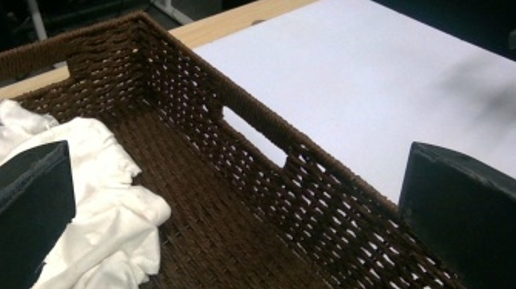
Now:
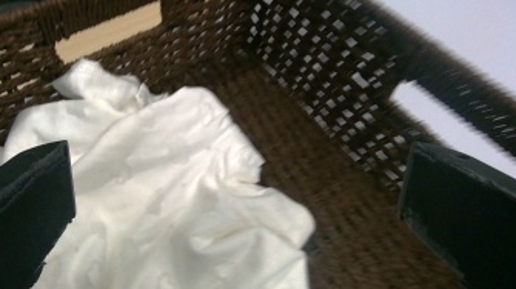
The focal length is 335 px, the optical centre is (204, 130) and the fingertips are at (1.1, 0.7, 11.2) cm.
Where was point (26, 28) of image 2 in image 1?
out of view
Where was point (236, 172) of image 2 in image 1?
[113, 175]
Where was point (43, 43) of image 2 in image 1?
out of view
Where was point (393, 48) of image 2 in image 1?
[210, 83]
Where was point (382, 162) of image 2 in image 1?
[229, 168]
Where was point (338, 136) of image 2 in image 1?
[206, 154]
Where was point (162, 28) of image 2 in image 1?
[70, 80]
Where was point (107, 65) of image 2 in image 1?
[27, 105]
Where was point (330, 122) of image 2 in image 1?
[200, 145]
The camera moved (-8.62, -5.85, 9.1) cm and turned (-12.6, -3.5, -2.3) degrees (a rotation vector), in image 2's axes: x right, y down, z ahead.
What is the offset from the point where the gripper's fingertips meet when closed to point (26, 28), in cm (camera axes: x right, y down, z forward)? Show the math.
Same point in image 1: out of view, so can't triangulate
Depth by eye ≈ 18.9 cm
Right of the camera = (x - centre x) × depth / focal length = (26 - 204) × 18.9 / 335 = -10.0 cm
Down from the camera = (y - centre y) × depth / focal length = (28 - 130) × 18.9 / 335 = -5.8 cm
Offset = (right, down, depth) - fingertips = (-10.0, -5.8, 18.9) - (1.1, 0.7, 11.2) = (-11.1, -6.5, 7.7) cm
Between the fingers? no
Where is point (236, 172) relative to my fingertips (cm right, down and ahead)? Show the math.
Same point in image 1: (113, 175)
Lens distortion: small
Without the rotation = (113, 175) rotated by (12.6, 3.5, 2.3) degrees = (135, 98)
Parallax in x = 135 - 236 = -101 px
Pixels from centre = 135 - 204 = -69 px
Depth = (focal length × move right - pixels from centre × move ahead) / parallax = (335 × (-8.62) - (-69) × 9.1) / (-101) = (-2887.7 - (-627.9)) / (-101) = -2259.8 / (-101) = 22.4 cm
Right of the camera = (x - centre x) × depth / focal length = (236 - 204) × 22.4 / 335 = 2.1 cm
Down from the camera = (y - centre y) × depth / focal length = (172 - 130) × 22.4 / 335 = 2.8 cm
Offset = (right, down, depth) - fingertips = (2.1, 2.8, 22.4) - (1.1, 0.7, 11.2) = (1.0, 2.1, 11.2) cm
Between the fingers? no
